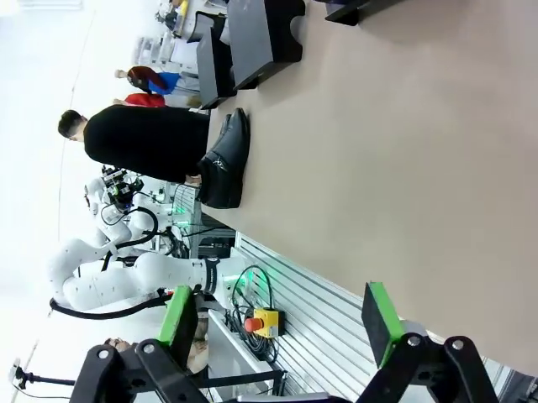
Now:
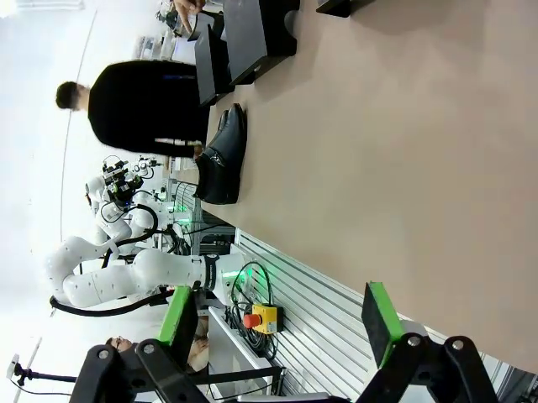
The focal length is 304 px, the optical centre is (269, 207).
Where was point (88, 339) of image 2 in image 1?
[85, 341]
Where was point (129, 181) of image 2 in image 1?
[129, 184]
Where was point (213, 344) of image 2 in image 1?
[212, 347]
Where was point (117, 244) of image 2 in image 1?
[117, 247]
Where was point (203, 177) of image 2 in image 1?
[205, 181]
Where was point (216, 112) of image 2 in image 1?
[218, 115]
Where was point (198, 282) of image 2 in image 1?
[199, 286]
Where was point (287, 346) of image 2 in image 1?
[288, 349]
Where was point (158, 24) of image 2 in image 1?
[157, 25]
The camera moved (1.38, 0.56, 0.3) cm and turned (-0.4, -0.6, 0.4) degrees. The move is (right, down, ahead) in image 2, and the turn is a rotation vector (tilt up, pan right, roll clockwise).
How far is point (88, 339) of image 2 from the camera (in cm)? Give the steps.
In image 1: (85, 341)
Lens distortion: too large to triangulate
Depth ≈ 316.8 cm
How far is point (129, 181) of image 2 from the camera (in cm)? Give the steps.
In image 1: (129, 184)
Lens distortion: too large to triangulate
Depth ≈ 115.2 cm
